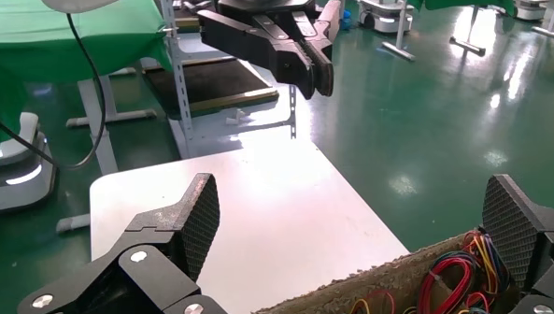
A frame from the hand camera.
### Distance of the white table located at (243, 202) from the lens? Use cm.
95.1

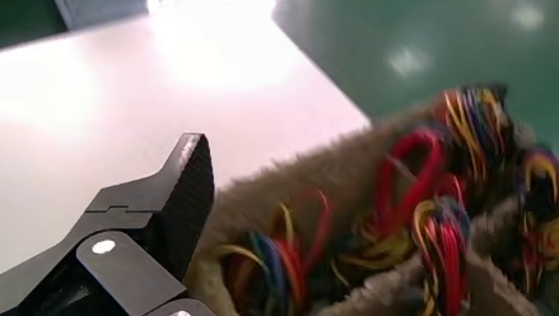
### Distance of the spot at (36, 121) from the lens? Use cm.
84.9

